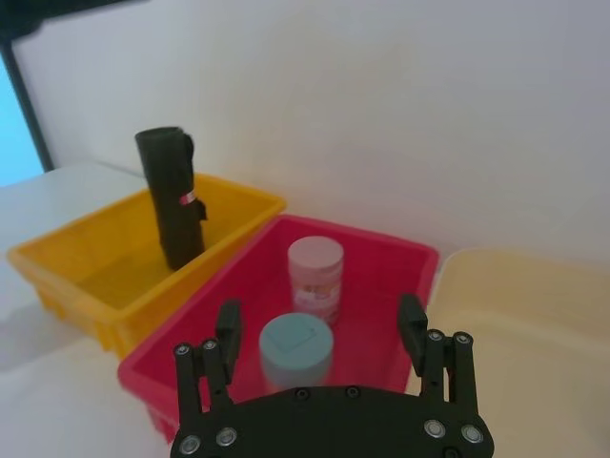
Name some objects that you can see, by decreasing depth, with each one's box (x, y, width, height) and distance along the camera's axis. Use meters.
1. yellow plastic bin: [8, 175, 277, 184], 0.435 m
2. dark green cylindrical object: [135, 127, 71, 143], 0.363 m
3. beige plastic bin: [428, 250, 182, 208], 0.359 m
4. red plastic bin: [118, 216, 320, 225], 0.343 m
5. pink lidded jar: [288, 237, 56, 87], 0.322 m
6. light blue lidded jar: [259, 313, 75, 80], 0.242 m

